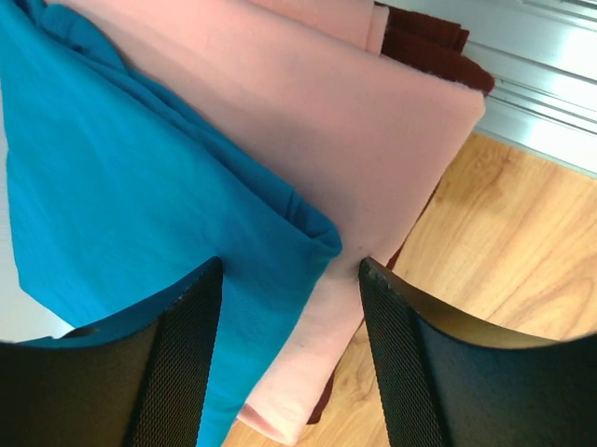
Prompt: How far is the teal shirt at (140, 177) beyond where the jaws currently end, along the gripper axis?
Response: roughly 1.4 in

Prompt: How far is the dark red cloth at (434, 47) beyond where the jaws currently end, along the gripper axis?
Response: roughly 1.7 in

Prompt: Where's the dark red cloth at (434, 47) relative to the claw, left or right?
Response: right

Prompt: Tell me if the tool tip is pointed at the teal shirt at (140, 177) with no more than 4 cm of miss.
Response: nope

